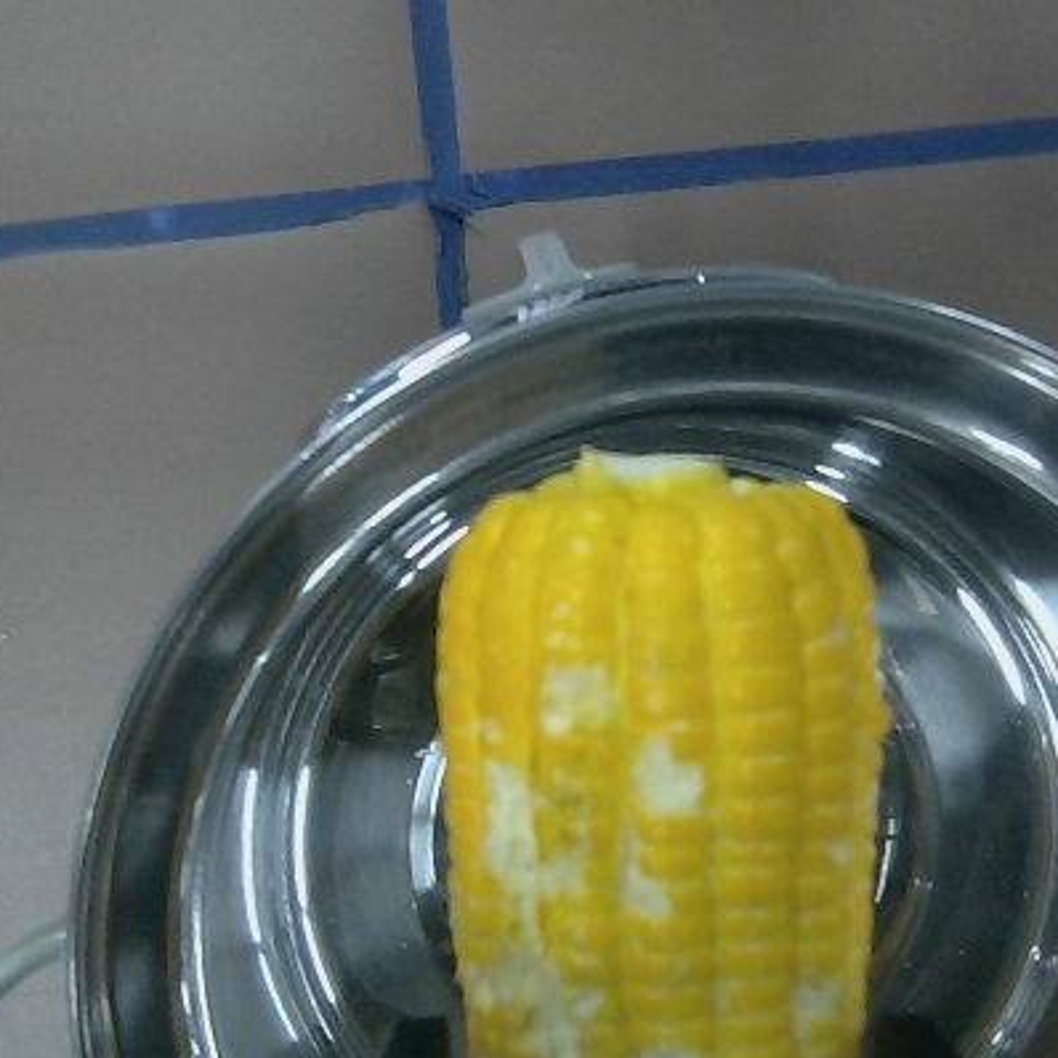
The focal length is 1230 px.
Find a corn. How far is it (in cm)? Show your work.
Location: (665, 711)
Opposite edges: (453, 865), (870, 865)
Span in the image = 870 − 453 = 417 px
True span ≈ 5.1 cm
Depth = focal length × true span ÷ span in the image = 1230 × 5.1 ÷ 417 = 15.0 cm
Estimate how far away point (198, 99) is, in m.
0.334
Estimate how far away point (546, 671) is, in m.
0.142
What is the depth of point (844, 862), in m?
0.147
